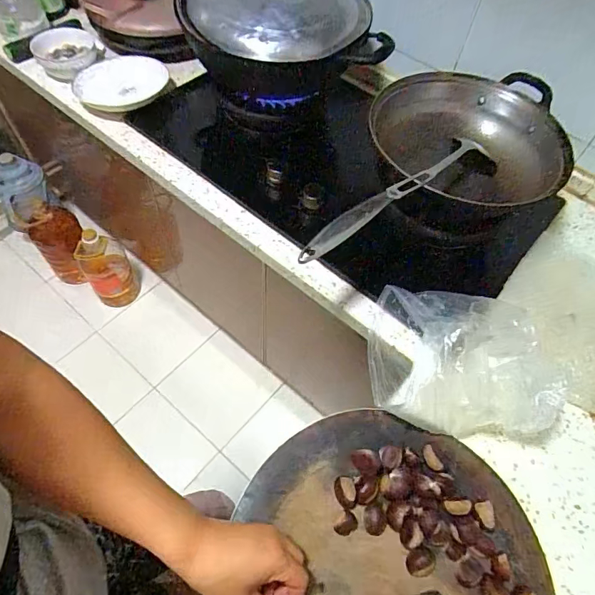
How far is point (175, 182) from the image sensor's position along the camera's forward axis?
0.819 meters

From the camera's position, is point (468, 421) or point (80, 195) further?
point (80, 195)

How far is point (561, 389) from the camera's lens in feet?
1.622

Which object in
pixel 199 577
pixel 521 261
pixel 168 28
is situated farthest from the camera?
pixel 168 28

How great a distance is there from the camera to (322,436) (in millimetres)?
555

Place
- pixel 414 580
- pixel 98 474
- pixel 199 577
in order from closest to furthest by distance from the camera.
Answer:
pixel 98 474
pixel 199 577
pixel 414 580

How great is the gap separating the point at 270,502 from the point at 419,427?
0.209 m

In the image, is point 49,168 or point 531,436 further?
point 49,168

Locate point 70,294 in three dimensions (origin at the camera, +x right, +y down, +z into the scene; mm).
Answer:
(-828, -12, 1581)

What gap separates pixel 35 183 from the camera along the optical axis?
1.452 metres

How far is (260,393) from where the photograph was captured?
1.412m

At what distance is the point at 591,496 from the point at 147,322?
1.348m

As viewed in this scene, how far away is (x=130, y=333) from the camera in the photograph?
151.6cm

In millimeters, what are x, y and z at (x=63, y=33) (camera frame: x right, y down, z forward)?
(-532, -600, 985)

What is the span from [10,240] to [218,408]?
1.067 metres

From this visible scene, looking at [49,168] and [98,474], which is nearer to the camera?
[98,474]

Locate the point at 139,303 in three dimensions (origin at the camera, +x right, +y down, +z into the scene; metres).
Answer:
(-0.569, 0.022, 1.559)

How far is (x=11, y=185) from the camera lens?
142.9 centimetres

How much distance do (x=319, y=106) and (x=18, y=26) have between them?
0.754 metres

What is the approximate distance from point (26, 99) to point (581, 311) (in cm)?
177.1

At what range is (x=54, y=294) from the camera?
1.582 metres

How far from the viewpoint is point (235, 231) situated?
0.781 metres

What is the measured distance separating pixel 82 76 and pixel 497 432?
3.479ft
